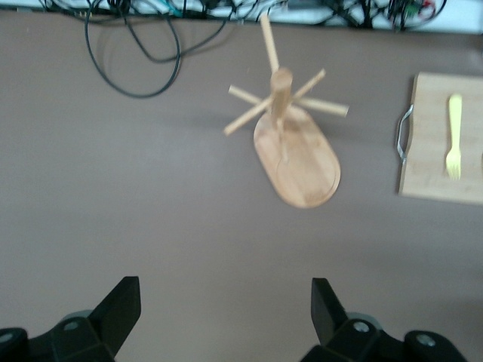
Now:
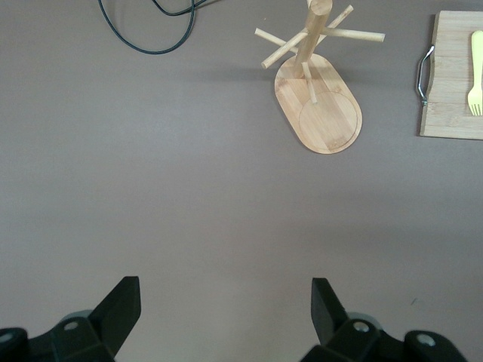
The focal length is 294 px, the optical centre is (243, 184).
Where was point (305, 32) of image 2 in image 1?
[272, 98]
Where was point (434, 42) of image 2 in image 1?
[413, 102]
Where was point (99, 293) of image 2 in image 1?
hidden
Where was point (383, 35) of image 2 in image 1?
[346, 108]
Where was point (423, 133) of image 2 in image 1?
[401, 192]
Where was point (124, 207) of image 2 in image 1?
[97, 247]
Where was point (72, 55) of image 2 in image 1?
[59, 94]
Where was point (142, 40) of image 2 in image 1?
[127, 84]
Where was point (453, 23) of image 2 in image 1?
[431, 86]
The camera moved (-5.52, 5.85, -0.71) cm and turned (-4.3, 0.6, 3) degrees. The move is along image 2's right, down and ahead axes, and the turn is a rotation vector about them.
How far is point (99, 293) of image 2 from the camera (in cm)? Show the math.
Same point in image 1: hidden, so can't triangulate
Depth ≈ 70.0 cm
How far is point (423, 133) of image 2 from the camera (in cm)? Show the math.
Same point in image 1: (401, 192)
Lens distortion: small
Corrected for the turn = (401, 192) rotated by (4.3, -0.6, -3) degrees = (397, 162)
Shift in y = 162 - 133 = 29 px
Pixels from centre = 162 - 184 = -22 px
Depth = (focal length × move down - pixels from centre × move ahead) / shift = (294 × 5.85 - (-22) × (-0.71)) / 29 = (1719.9 - 15.62) / 29 = 1704.28 / 29 = 58.8 cm
